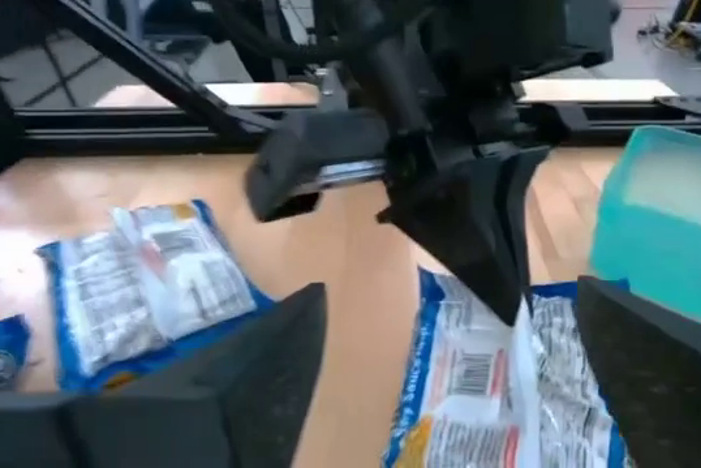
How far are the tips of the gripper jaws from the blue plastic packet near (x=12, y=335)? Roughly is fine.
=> 0.26 meters
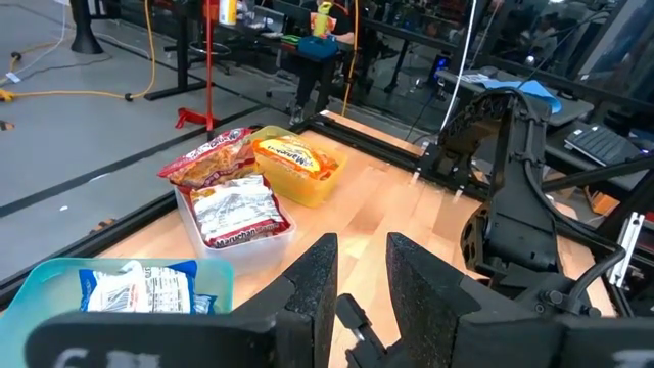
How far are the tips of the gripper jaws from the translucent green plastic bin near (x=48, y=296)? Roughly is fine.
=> 0.38 meters
